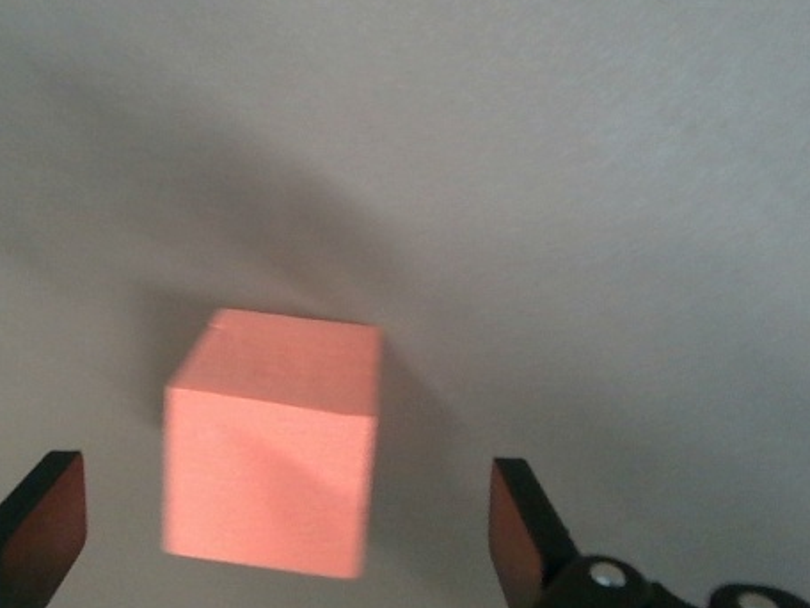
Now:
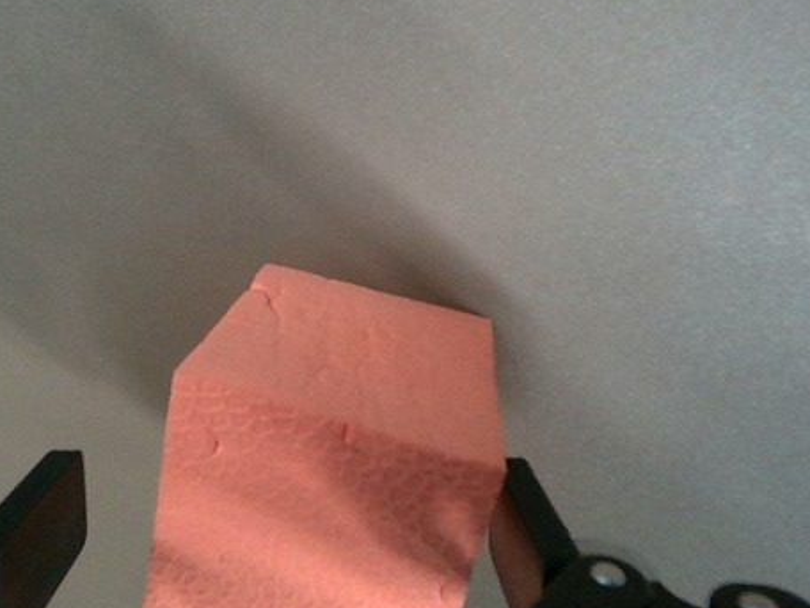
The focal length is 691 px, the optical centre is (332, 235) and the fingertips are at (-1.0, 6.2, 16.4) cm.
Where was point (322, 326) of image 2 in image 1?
[261, 346]
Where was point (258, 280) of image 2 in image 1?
[212, 320]
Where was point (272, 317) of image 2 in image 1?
[227, 345]
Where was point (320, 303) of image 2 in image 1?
[258, 331]
